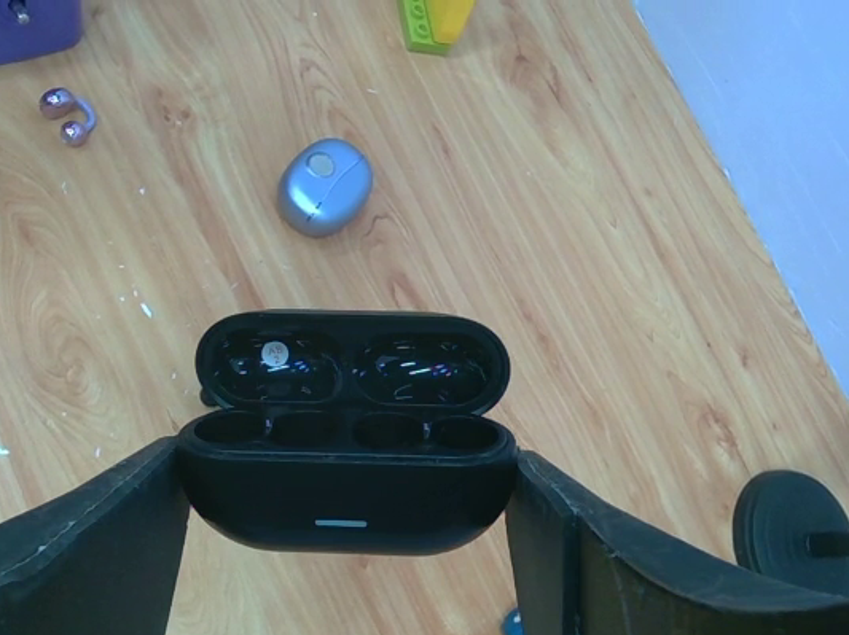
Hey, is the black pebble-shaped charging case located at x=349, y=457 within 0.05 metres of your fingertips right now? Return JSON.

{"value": true}

